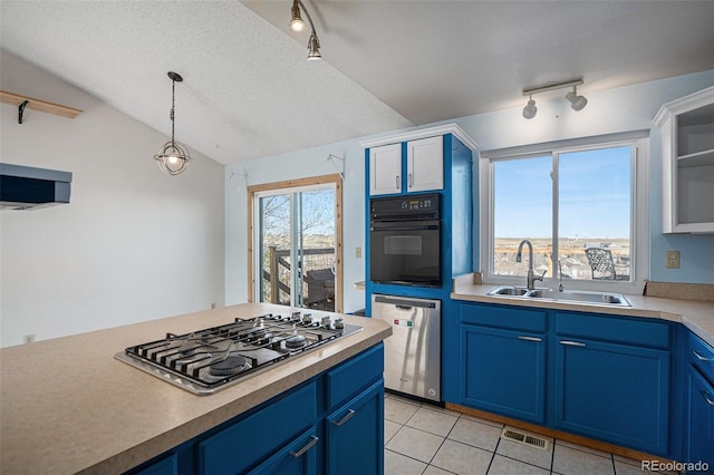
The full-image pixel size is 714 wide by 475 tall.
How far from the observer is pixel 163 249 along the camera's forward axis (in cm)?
444

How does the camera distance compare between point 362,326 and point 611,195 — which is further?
point 611,195

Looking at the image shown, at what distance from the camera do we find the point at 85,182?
12.3 ft

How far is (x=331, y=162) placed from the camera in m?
4.04

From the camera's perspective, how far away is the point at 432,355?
2699 mm

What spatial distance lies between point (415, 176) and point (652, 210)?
67.3 inches

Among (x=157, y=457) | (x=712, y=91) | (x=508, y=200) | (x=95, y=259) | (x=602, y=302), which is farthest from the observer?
(x=95, y=259)

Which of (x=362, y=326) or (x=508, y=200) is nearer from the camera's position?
(x=362, y=326)

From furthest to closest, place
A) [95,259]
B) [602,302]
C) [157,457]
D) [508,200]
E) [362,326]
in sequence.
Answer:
1. [95,259]
2. [508,200]
3. [602,302]
4. [362,326]
5. [157,457]

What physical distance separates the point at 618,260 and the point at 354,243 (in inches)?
94.2

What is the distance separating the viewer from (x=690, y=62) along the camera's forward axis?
220 centimetres

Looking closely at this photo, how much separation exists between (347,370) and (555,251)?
92.8 inches

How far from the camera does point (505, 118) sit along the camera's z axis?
2982mm

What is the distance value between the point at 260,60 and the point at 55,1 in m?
1.54

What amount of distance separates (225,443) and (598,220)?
300 cm

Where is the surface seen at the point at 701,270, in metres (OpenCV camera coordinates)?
(2.31, 0.22, 2.29)

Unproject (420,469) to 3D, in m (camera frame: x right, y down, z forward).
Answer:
(0.37, 1.37, 2.01)

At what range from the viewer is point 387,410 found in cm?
268

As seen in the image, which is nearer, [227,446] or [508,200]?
[227,446]

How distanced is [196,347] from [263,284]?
146 inches

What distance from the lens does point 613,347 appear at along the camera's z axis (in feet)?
6.75

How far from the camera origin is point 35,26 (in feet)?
9.41

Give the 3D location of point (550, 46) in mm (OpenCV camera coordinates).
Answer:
(1161, -1147, 2047)
